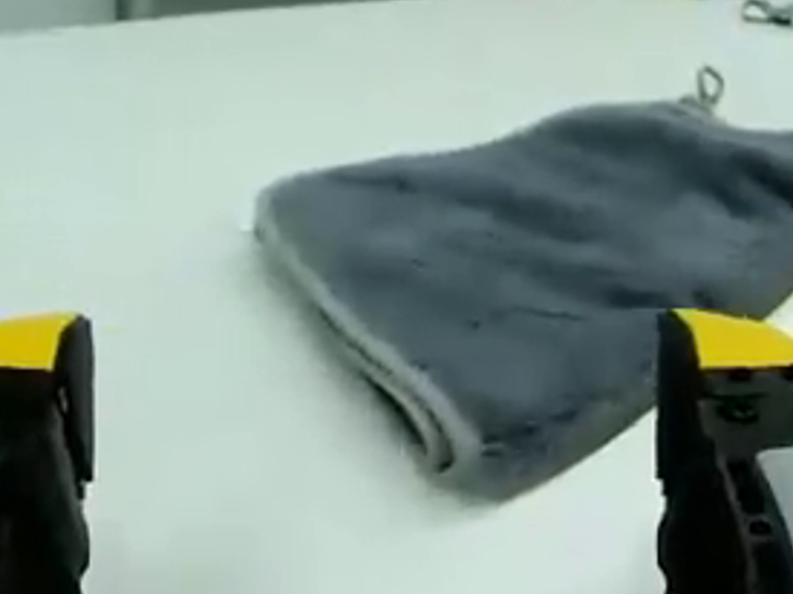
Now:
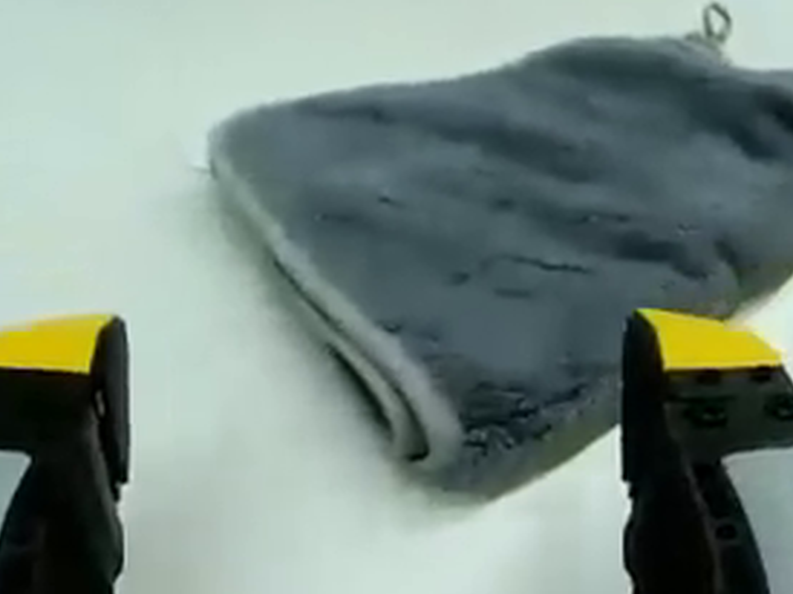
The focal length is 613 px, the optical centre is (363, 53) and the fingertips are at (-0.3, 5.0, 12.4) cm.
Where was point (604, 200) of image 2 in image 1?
[598, 257]
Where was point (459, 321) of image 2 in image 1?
[475, 361]
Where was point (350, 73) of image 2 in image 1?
[373, 144]
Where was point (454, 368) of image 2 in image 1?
[473, 398]
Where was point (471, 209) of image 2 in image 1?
[484, 266]
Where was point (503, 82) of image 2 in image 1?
[512, 150]
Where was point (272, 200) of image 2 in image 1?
[315, 261]
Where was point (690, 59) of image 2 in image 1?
[682, 123]
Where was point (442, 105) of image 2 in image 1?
[459, 174]
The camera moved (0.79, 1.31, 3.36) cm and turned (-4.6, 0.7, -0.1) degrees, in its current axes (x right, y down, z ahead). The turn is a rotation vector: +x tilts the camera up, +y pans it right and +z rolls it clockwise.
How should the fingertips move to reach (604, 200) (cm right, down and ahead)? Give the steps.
Same point in image 1: (598, 257)
Lens distortion: too large to triangulate
Depth ≈ 18.5 cm
Right of the camera ≈ 7.8 cm
Down from the camera ≈ 4.8 cm
From the fingertips = (right, down, depth) − fingertips = (7.8, 4.8, 18.5) − (-0.3, 5.0, 12.4) = (8.1, -0.2, 6.1) cm
Between the fingers? no
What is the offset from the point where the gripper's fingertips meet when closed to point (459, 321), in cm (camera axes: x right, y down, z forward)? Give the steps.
Same point in image 1: (475, 361)
Lens distortion: too large to triangulate
Depth ≈ 13.4 cm
Right of the camera ≈ 2.3 cm
Down from the camera ≈ 6.3 cm
From the fingertips = (right, down, depth) − fingertips = (2.3, 6.3, 13.4) − (-0.3, 5.0, 12.4) = (2.6, 1.3, 1.0) cm
Between the fingers? maybe
